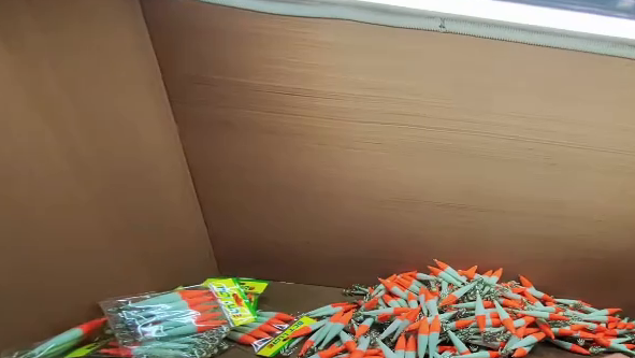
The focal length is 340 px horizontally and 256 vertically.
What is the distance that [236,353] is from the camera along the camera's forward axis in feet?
1.678

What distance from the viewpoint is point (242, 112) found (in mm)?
703

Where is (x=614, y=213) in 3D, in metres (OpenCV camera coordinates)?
(0.454, 0.049, 0.429)

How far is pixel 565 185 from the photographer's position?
46.0 cm

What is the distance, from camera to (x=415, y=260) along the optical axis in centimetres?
63.6

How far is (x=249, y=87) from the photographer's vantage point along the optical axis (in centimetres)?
68.1

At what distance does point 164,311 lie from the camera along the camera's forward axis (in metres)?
0.516

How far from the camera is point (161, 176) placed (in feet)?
2.133

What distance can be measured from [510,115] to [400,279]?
0.404 metres

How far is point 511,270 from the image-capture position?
0.540 metres

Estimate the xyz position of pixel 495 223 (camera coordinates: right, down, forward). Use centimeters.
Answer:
(28.4, 8.7, 53.6)

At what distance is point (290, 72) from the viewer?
642mm

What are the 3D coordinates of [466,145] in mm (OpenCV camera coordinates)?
(215, -80, 526)
